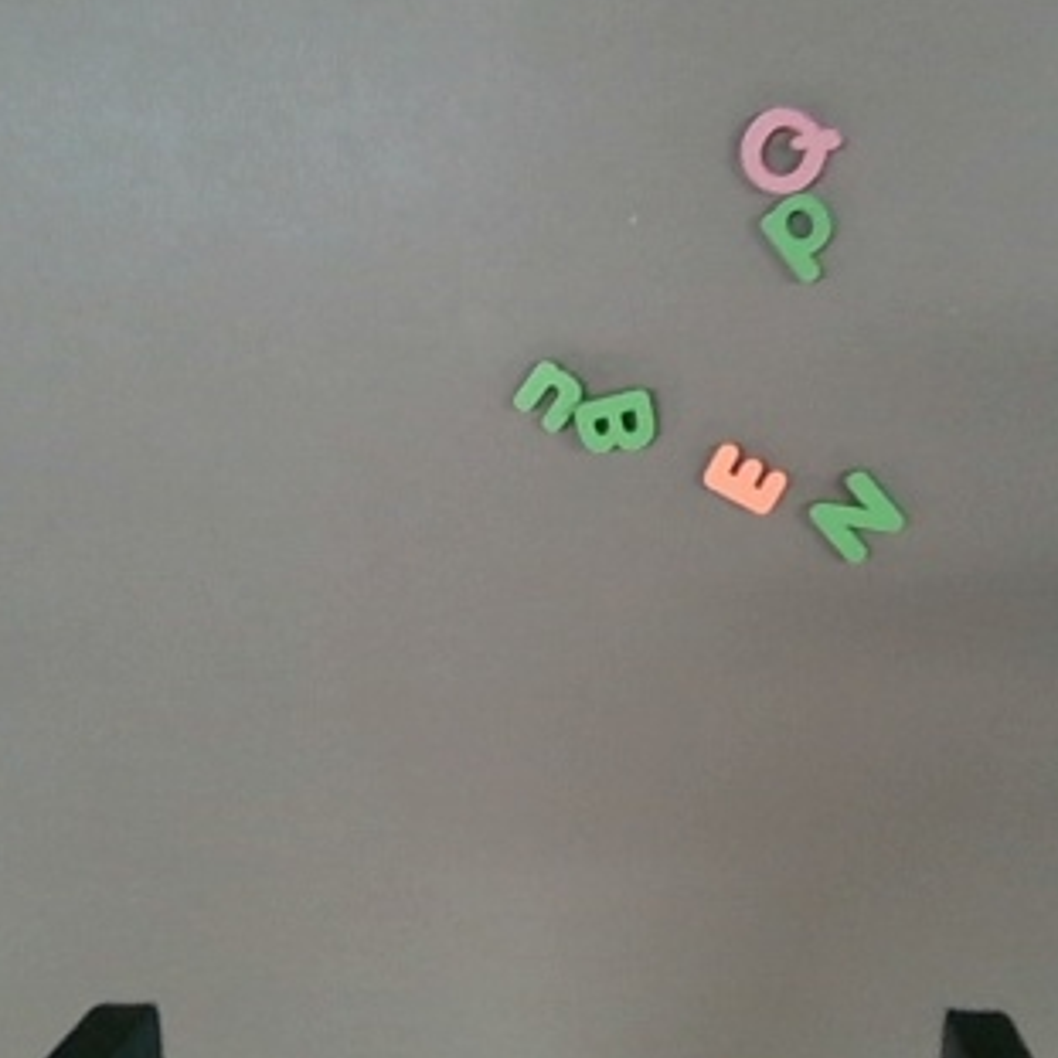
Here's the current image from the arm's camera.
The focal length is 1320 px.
Prompt: I need the width of the pink letter @ (777,120). A rough figure will do.
Response: 34 millimetres

Prompt: What depth would a depth sensor at the camera report for the pink letter @ (777,120)? A rough figure will do.
Response: 523 millimetres

